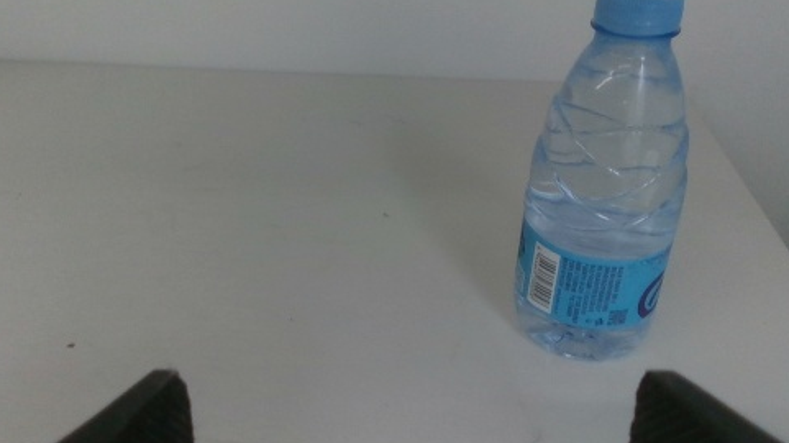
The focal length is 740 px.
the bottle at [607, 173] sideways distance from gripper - Right: 8.4 centimetres
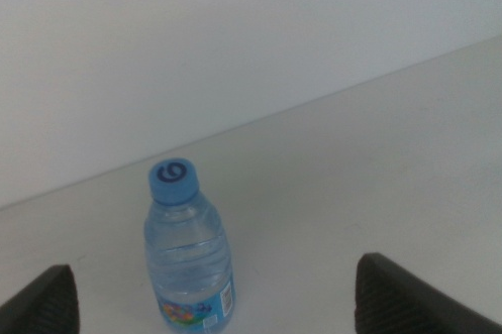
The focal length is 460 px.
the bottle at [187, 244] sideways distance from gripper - Left: 1.6 centimetres
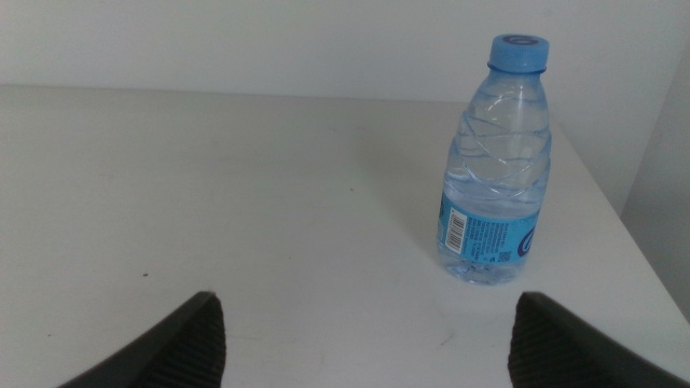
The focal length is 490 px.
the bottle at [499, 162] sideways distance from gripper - Right: 8.6 centimetres
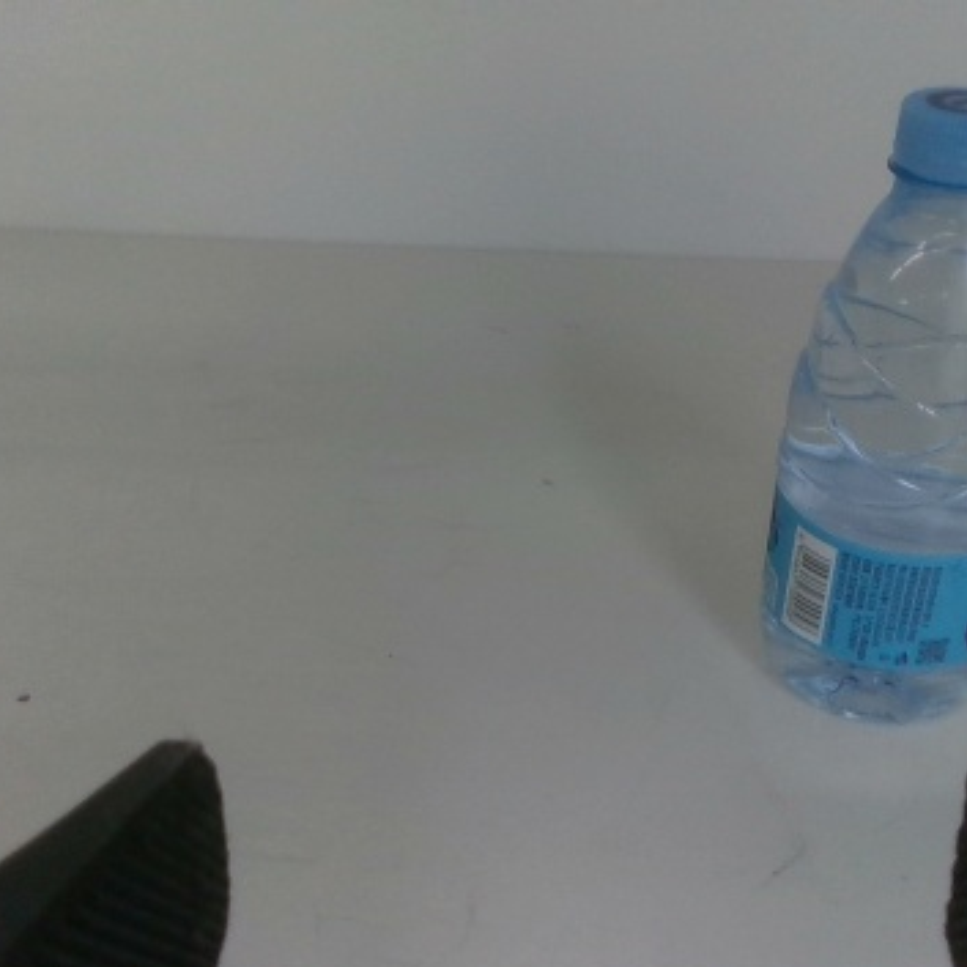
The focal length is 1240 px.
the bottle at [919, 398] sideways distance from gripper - Right: 8.5 centimetres
